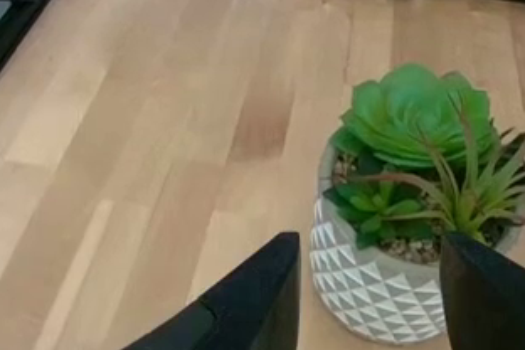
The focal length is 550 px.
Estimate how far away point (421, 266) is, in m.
0.298
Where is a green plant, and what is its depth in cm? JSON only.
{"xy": [401, 118], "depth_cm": 32.6}
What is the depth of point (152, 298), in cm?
40.6
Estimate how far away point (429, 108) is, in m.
0.332
